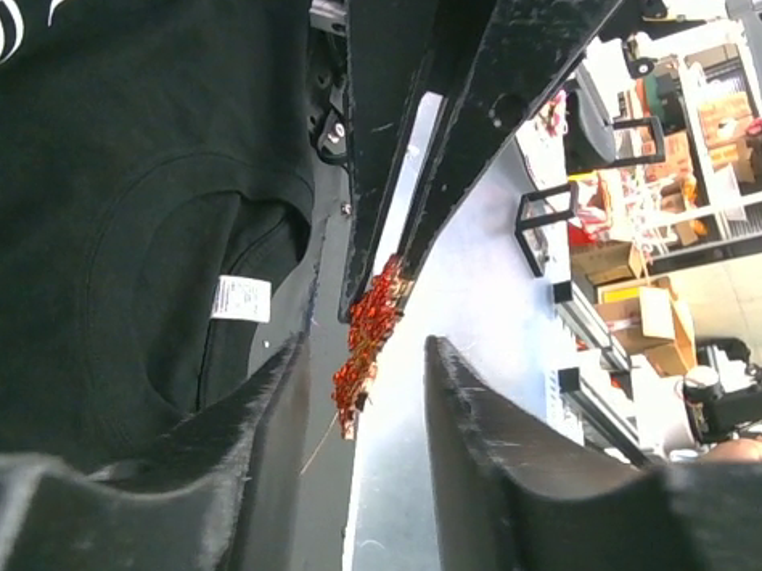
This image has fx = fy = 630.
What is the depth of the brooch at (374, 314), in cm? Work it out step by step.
Real span ≈ 4.4 cm
Edges: (337, 411), (397, 255)
Span in pixels = √((397 - 337)² + (411 - 255)²) = 167 px
Depth = focal length × real span / span in pixels = 630 × 4.4 / 167 = 16.6 cm
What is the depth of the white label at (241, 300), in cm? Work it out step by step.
Real span ≈ 2.3 cm
Edges: (240, 319), (243, 278)
Span in pixels = √((243 - 240)² + (319 - 278)²) = 41 px
Depth = focal length × real span / span in pixels = 630 × 2.3 / 41 = 35.3 cm
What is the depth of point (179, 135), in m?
0.33
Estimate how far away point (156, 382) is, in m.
0.28
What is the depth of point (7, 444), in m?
0.22
